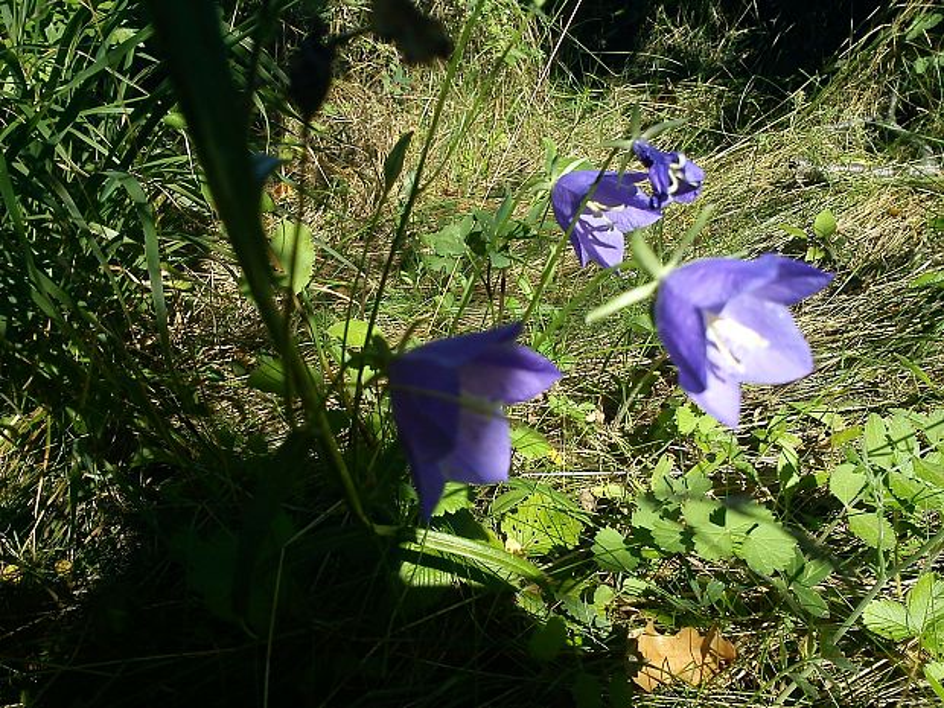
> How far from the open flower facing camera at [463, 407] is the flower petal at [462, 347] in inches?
0.5
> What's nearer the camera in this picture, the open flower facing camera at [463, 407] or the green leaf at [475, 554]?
open flower facing camera
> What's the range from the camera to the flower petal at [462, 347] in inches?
9.1
